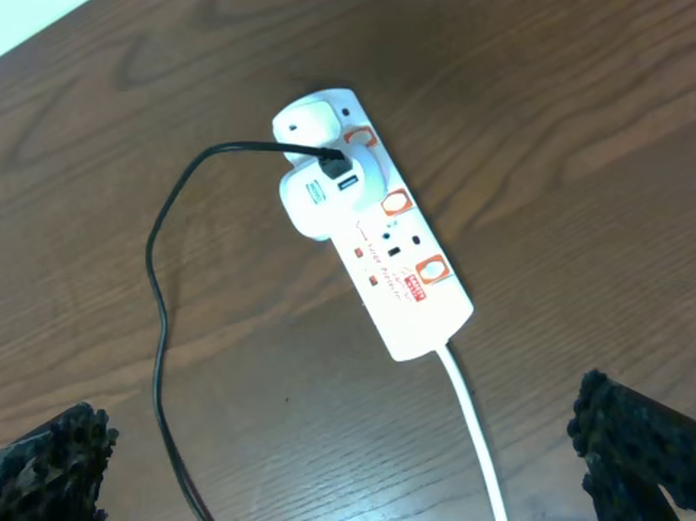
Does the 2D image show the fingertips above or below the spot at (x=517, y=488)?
above
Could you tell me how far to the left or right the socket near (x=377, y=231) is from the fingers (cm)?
3.8 cm to the right
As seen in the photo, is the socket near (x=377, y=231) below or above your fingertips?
above
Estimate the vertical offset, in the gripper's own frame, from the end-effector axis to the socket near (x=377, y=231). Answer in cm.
5.0 cm down
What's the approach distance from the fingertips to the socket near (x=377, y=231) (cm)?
23.8 cm
